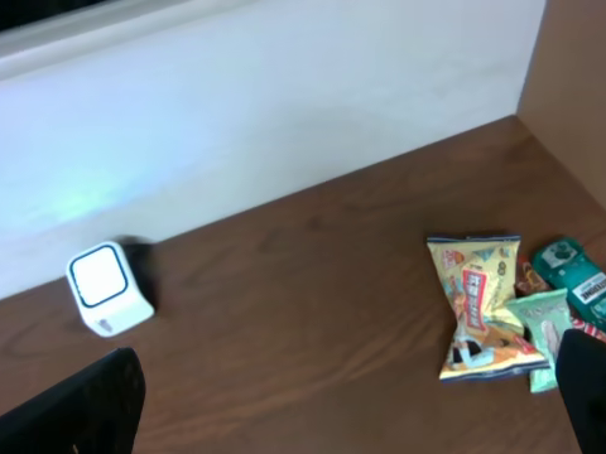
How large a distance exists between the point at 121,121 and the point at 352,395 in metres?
0.475

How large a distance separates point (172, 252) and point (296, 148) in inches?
11.27

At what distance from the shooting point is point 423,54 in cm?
60.5

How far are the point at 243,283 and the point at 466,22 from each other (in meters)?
0.528

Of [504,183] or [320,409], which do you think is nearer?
[320,409]

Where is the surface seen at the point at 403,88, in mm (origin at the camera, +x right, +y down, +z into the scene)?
(161, -221, 642)

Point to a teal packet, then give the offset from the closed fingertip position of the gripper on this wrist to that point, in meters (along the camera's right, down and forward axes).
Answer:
(546, 325), offset (0.317, 0.098, 0.424)

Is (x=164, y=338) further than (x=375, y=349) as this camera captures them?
Yes

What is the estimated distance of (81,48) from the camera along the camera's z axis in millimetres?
477

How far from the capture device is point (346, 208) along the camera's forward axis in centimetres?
72.2

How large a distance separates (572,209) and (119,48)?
69.3cm

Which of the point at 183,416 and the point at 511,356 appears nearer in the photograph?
the point at 511,356

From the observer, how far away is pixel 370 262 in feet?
2.148

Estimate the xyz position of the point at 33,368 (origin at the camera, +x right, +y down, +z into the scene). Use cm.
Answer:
(-41.4, 22.0, 66.7)

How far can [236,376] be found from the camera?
597mm

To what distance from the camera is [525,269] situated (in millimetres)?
591

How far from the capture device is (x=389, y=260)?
65.1cm

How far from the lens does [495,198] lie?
0.675 metres
